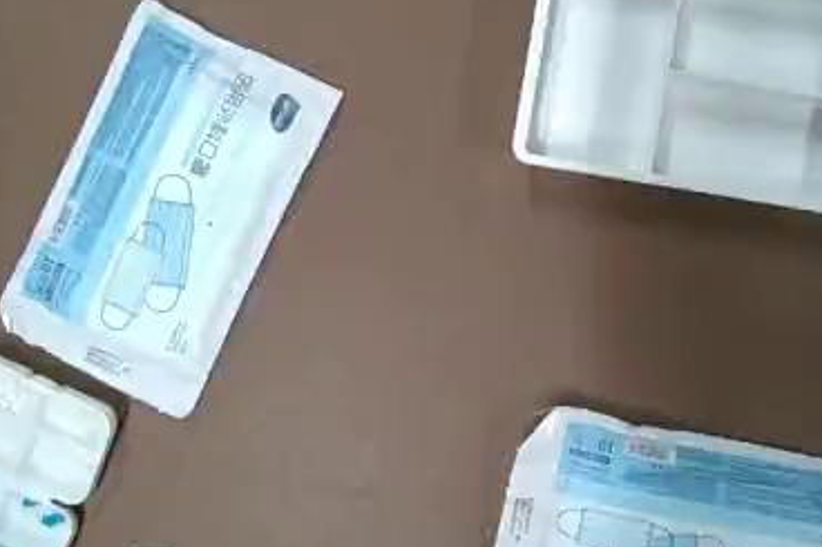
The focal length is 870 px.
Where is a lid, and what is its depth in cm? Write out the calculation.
Position in the image: (36, 434)
Edges: (1, 483), (46, 381)
Span in pixels = √((46 − 1)² + (483 − 381)²) = 111 px
Real span ≈ 7.9 cm
Distance = focal length × real span / span in pixels = 870 × 7.9 / 111 = 61.9 cm
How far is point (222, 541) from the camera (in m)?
0.59
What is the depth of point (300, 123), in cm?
57.5
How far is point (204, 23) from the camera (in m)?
0.58
